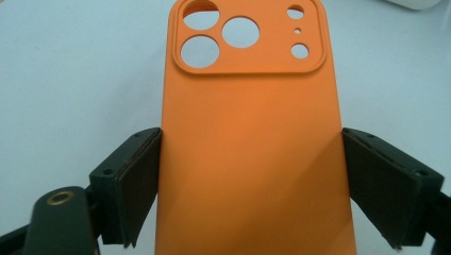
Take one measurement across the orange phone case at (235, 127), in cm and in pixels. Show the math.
Actual span ≈ 6.7 cm
Endpoints: (163, 127), (340, 127)
Span in the image = 340 - 163 = 177 px
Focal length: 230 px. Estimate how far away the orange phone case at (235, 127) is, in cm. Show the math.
Depth = focal length * actual span / span in the image = 230 * 6.7 / 177 = 8.7 cm
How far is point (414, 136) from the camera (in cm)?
17.7
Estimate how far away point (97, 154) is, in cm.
17.2
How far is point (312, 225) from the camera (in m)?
0.077
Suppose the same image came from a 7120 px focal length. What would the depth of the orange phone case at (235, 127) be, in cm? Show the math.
Depth = focal length * actual span / span in the image = 7120 * 6.7 / 177 = 269.5 cm
